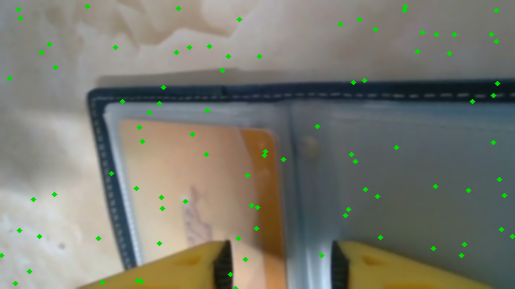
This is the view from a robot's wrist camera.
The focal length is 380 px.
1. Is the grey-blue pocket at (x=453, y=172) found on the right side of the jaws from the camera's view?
yes
